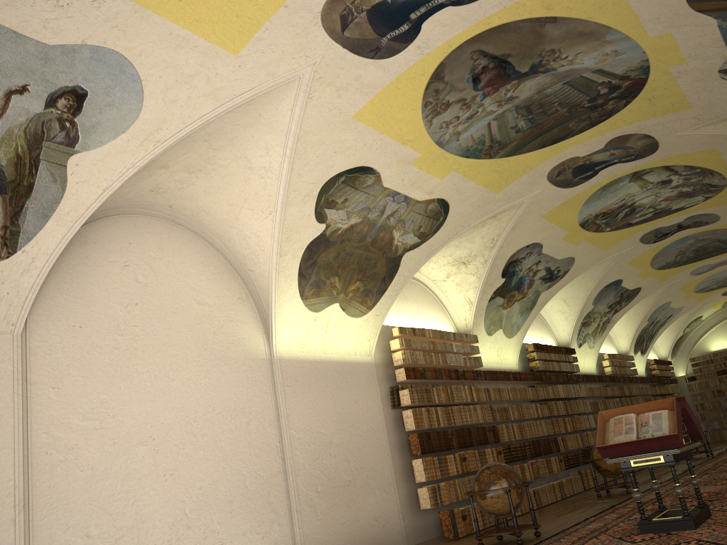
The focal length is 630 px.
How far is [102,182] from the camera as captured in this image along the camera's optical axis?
873cm

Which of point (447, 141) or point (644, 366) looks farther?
point (644, 366)

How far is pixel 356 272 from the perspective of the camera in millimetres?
13460

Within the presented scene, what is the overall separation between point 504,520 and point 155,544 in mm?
6200

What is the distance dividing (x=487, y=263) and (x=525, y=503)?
6270 mm

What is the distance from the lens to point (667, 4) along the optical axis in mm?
8780

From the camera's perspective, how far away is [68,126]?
801cm

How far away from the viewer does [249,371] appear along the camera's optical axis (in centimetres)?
1154

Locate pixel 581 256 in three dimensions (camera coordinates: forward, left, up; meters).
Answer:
(20.09, -6.95, 0.50)

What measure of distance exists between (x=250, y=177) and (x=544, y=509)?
1159cm

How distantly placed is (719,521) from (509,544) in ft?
11.3

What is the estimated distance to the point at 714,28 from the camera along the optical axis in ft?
30.2

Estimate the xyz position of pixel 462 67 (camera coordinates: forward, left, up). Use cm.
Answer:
(1009, -157, 326)

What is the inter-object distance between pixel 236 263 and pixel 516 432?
10.0 metres

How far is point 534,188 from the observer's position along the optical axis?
14910mm

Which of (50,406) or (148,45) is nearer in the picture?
(148,45)

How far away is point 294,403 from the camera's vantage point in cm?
1205

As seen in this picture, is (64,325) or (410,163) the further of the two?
(410,163)

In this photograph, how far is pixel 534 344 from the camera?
20.9 m

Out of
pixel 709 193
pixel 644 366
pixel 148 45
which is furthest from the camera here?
pixel 644 366

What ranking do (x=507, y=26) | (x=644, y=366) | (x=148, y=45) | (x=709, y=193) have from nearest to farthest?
(x=148, y=45) < (x=507, y=26) < (x=709, y=193) < (x=644, y=366)

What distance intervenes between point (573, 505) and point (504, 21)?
12092 millimetres

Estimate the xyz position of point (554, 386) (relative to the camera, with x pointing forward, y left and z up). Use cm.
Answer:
(2108, -642, -382)
